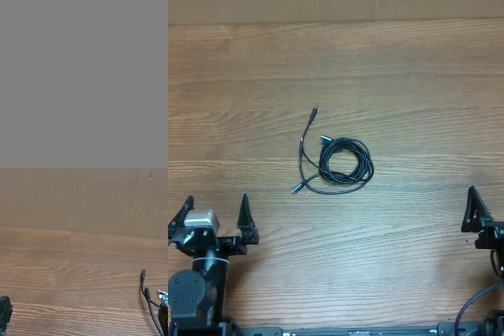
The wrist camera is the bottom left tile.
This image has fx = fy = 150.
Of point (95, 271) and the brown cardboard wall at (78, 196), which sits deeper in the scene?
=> The farther one is the brown cardboard wall at (78, 196).
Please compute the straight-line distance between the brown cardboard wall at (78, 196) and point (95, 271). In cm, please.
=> I'd say 30.9 centimeters.
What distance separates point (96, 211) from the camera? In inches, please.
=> Maybe 23.1 inches.
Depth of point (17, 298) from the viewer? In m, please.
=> Estimated at 0.308 meters.
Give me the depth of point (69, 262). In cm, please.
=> Close to 43.0 centimeters.
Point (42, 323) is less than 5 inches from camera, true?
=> no
